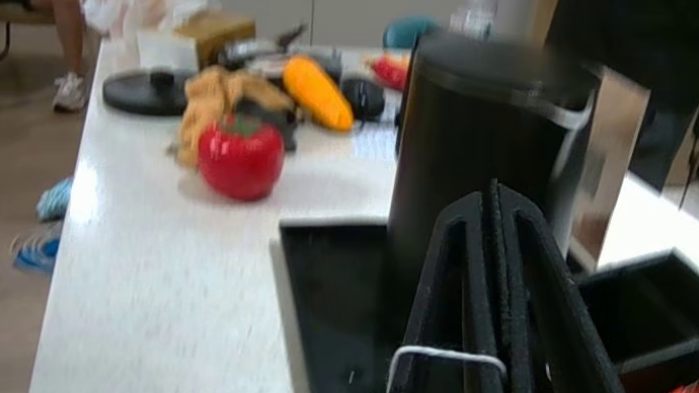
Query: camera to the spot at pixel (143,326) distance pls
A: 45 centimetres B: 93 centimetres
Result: A: 45 centimetres
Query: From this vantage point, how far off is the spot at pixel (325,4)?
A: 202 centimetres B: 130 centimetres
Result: A: 202 centimetres
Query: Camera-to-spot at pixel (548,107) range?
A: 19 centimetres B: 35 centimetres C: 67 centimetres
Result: B: 35 centimetres
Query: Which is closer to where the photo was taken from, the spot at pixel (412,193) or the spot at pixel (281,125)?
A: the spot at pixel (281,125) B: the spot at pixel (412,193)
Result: B: the spot at pixel (412,193)
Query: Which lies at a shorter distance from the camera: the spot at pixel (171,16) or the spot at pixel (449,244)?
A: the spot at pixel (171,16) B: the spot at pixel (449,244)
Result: B: the spot at pixel (449,244)
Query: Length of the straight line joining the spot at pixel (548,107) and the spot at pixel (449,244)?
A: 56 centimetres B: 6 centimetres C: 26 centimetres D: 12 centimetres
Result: C: 26 centimetres
